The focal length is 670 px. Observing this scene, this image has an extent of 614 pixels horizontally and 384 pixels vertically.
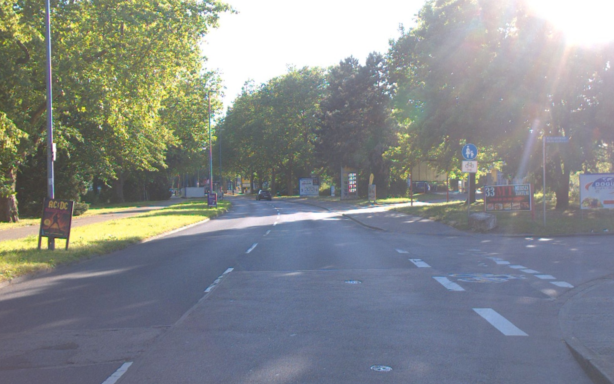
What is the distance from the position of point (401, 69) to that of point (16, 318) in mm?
35450

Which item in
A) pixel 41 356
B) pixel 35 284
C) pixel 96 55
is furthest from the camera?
pixel 96 55

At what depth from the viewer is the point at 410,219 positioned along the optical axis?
29365mm

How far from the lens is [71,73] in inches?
1111

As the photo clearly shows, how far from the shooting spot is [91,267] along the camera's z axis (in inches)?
570

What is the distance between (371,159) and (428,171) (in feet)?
64.8

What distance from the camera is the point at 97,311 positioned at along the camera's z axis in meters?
9.05

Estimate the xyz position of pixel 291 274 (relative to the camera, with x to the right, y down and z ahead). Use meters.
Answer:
(-0.28, 1.43, 12.17)

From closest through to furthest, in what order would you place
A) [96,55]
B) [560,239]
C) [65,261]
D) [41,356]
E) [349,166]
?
[41,356]
[65,261]
[560,239]
[96,55]
[349,166]

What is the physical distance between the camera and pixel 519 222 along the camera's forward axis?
23410mm

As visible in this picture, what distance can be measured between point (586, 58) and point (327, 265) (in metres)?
17.7

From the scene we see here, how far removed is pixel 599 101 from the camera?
2661 cm

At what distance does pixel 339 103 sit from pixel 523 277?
227 feet

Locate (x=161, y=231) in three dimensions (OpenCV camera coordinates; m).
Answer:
(-5.43, 1.41, 25.22)

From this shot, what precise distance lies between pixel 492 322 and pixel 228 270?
6483 millimetres

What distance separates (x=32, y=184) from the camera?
42.7 meters

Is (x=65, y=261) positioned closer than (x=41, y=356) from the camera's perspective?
No

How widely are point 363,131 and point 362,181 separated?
5.34 metres

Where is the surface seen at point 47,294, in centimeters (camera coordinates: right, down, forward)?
(-416, 156, 1090)

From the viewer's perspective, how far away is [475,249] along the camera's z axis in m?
16.6

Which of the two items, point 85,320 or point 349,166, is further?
point 349,166

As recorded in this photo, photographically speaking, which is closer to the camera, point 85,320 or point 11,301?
point 85,320

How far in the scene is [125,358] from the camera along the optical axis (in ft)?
20.5
